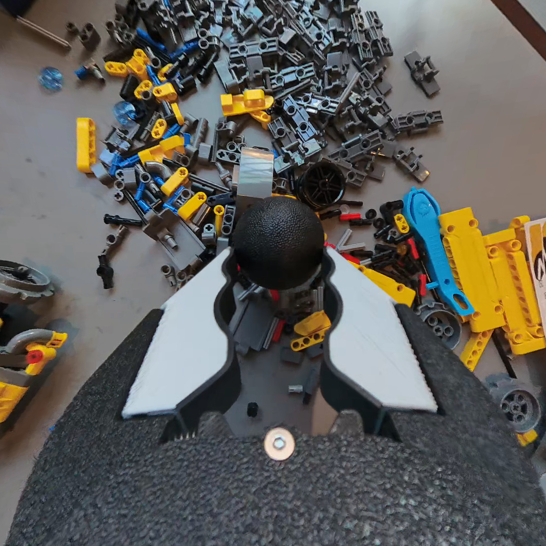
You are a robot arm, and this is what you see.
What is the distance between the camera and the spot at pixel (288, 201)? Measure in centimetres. about 13.4 centimeters
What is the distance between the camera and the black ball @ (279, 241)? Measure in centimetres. about 12.5 centimeters
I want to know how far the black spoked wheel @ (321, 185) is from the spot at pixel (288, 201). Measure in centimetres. about 5.6 centimeters
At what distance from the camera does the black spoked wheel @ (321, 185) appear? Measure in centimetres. about 17.8 centimeters
